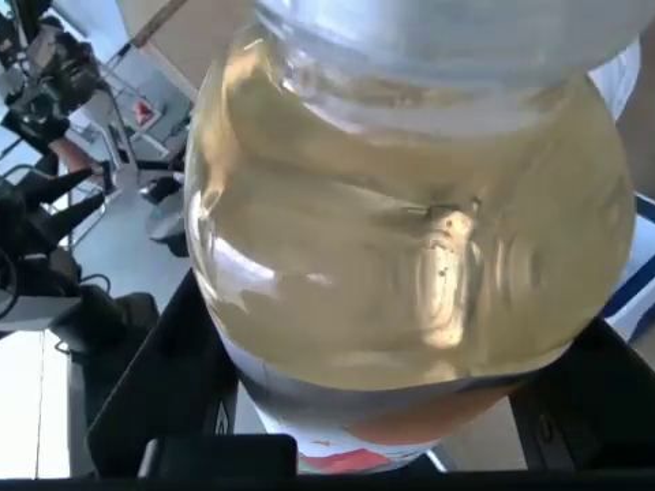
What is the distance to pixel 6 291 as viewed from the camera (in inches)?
20.89

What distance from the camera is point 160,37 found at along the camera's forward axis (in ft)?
2.313

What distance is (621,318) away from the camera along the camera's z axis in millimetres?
306

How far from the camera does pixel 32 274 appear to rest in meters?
0.552

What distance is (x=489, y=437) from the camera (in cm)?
37.2

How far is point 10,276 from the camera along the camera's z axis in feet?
1.743

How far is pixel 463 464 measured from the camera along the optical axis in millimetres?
373
